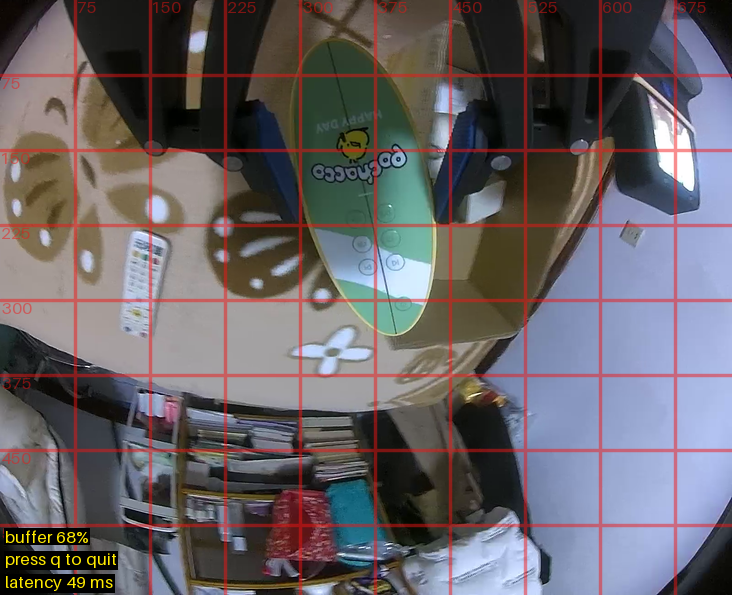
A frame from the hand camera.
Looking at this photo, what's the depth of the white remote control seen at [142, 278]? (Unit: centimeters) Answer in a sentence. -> The depth is 22.1 cm.
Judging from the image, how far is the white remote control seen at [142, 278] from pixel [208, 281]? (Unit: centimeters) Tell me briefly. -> Best guess: 7.6 cm.
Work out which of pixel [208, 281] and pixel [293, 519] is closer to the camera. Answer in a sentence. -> I'd say pixel [208, 281].
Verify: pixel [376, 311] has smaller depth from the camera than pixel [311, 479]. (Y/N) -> Y
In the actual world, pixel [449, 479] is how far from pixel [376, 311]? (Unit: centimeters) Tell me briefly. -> Around 100.5 cm, point to point.
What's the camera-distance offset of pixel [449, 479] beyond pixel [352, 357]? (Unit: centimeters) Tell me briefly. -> 43.9 cm farther.
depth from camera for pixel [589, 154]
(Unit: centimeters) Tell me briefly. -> Looks like 30.3 cm.
